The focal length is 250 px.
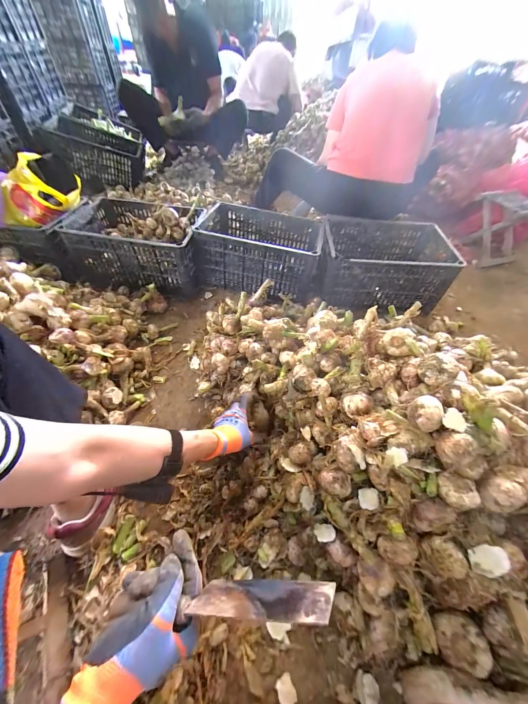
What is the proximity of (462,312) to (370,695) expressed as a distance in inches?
45.43

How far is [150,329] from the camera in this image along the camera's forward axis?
0.824m

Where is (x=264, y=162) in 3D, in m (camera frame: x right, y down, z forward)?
(0.004, -1.377, 1.793)

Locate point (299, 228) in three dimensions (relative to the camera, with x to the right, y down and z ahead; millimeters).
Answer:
(146, -512, 1024)

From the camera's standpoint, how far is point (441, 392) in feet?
1.272

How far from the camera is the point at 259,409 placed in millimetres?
577

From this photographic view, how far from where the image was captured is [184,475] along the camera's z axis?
578 mm

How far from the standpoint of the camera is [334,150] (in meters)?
1.007

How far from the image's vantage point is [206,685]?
38.5 centimetres

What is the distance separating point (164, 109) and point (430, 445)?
2211 millimetres

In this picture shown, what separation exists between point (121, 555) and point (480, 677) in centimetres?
58.3

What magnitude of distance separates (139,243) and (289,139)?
1677mm

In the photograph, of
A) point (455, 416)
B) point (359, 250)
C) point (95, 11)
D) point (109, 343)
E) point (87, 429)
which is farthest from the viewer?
point (95, 11)

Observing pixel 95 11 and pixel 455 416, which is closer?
pixel 455 416

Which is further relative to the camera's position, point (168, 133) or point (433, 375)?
point (168, 133)

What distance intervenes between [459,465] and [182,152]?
243.8 cm

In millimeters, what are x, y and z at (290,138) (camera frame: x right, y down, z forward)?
(197, -1565, 1810)

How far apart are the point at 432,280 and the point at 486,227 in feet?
2.571

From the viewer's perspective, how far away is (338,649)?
0.416 meters

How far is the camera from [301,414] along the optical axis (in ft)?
1.709

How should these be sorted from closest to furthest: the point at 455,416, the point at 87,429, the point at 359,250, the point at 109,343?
the point at 87,429 < the point at 455,416 < the point at 109,343 < the point at 359,250

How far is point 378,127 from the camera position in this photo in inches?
37.17

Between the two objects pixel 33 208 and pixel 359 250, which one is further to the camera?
pixel 359 250
